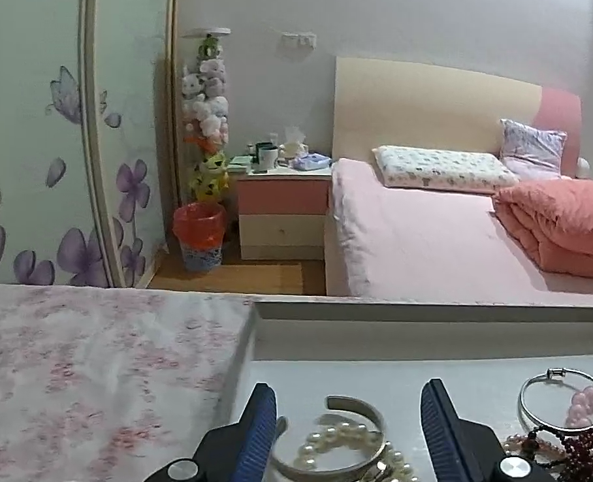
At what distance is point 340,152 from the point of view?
210.2 centimetres

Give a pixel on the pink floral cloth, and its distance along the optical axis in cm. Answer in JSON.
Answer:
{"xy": [24, 389], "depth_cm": 24.0}

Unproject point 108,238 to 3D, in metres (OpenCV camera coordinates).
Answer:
(-0.749, -0.027, 1.479)

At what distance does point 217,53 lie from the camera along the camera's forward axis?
1861 mm

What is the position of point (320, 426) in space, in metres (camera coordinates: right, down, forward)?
(0.012, 0.109, 0.222)

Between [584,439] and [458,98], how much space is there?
2115 mm

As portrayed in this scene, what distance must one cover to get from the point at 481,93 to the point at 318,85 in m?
0.885

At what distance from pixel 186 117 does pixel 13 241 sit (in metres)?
1.220

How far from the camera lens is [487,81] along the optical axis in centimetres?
191.8

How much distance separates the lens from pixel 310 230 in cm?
198.2

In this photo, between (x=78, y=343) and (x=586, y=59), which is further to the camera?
(x=586, y=59)

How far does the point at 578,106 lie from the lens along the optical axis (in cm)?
189.4

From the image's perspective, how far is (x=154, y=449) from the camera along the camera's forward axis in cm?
20.4

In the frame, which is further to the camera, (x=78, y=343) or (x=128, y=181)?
(x=128, y=181)

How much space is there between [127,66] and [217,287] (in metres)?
1.091

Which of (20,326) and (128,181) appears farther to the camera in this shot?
(128,181)

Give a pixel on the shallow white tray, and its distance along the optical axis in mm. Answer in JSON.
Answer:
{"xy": [435, 321], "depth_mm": 287}

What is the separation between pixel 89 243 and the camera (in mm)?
1379

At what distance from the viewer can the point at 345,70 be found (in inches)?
77.46
